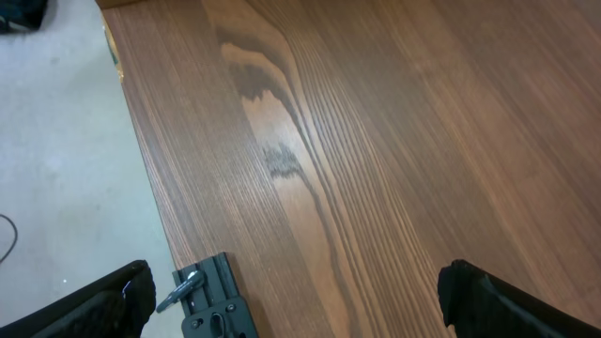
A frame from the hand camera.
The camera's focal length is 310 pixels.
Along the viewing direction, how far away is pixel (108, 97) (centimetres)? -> 123.7 cm
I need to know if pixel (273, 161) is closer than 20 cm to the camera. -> no
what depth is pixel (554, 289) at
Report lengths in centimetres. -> 39.5 cm
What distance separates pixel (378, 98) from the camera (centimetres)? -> 46.0 cm
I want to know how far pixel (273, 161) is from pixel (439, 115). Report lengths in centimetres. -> 26.2 cm
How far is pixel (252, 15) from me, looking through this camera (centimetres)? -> 48.5 cm
